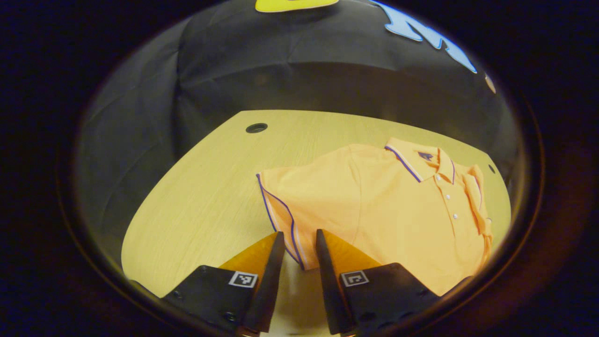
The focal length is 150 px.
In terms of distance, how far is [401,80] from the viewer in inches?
10.90

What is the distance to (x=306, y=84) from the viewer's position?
0.36 metres

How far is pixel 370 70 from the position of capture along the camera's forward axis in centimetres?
28.4

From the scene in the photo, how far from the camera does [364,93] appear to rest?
1.145 ft
